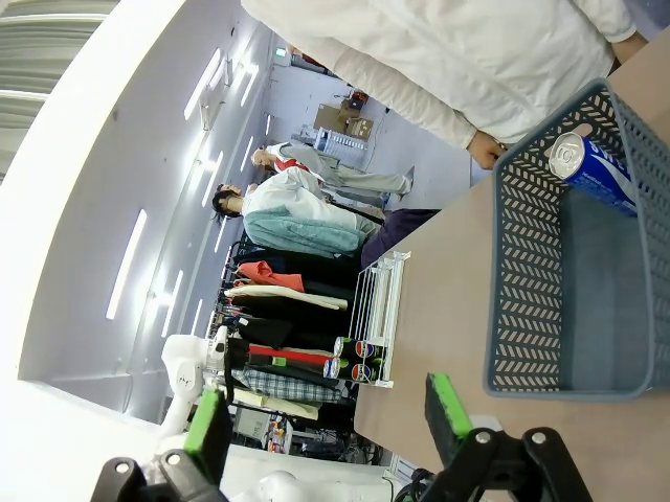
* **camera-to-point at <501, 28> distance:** 45.8 cm.
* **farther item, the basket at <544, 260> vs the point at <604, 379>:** The basket at <544, 260>.
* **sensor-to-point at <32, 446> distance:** 116.7 cm.
